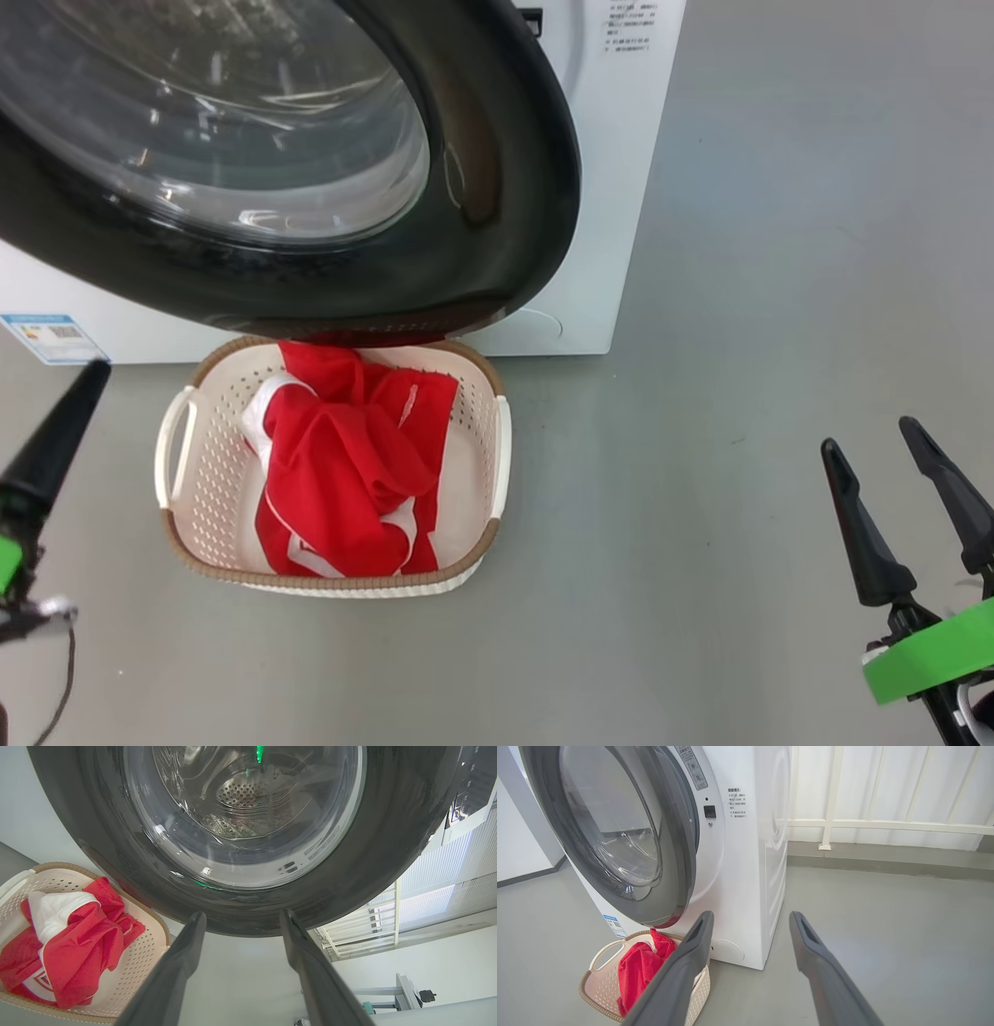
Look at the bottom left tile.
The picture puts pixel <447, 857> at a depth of 49 inches.
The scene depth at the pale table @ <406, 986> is 41 inches.
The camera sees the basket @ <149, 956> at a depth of 17 inches.
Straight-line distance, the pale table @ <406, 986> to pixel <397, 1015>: 11 inches.
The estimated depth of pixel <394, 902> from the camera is 61 inches.
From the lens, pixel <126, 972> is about 16 inches away.
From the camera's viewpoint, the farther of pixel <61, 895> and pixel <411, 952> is pixel <411, 952>.
